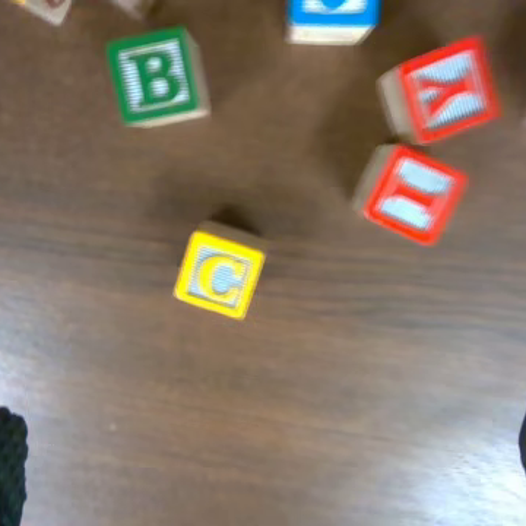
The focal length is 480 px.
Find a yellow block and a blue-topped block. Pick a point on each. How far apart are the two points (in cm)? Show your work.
Yellow block: at (221, 268), depth ≈ 19.2 cm
Blue-topped block: at (322, 24), depth ≈ 16.9 cm
Gap across the image ≈ 9.5 cm
Depth gap = 19.2 - 16.9 = 2.3 cm
Distance = √(gap across the image² + depth gap²) = √(9.5² + 2.3²) = 9.8 cm
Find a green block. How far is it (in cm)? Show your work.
Pixel: (157, 67)
Edge pixels: (149, 34), (168, 121)
Size in the image = √((168 - 149)² + (121 - 34)²) = 89 px
True size ≈ 3.1 cm
Depth = focal length × true size / size in the image = 480 × 3.1 / 89 = 16.7 cm
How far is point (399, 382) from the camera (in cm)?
23.2
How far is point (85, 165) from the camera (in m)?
0.21
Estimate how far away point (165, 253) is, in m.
0.22
